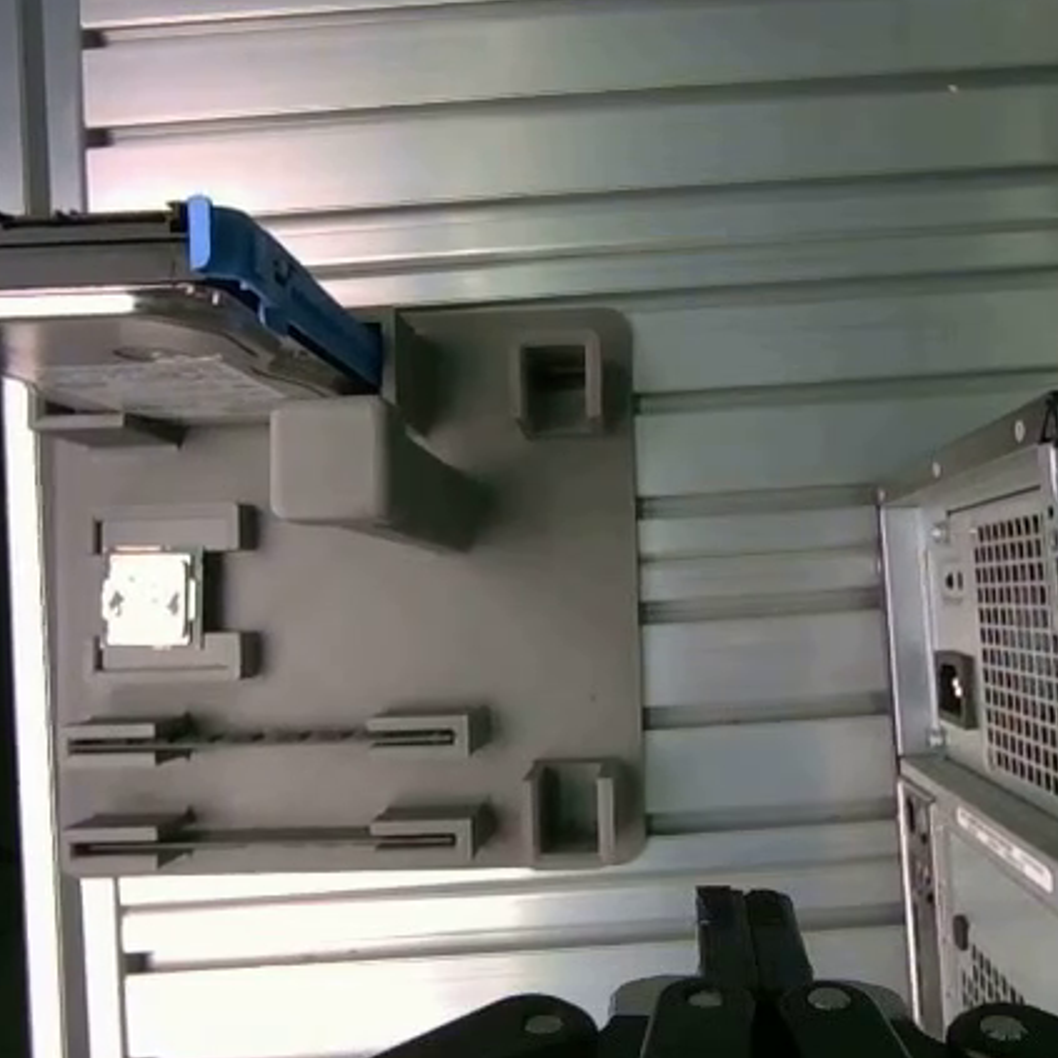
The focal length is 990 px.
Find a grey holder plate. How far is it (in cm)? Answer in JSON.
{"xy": [386, 701], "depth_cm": 36.8}
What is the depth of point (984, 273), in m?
0.379
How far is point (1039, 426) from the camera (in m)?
0.212
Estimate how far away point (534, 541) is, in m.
0.370
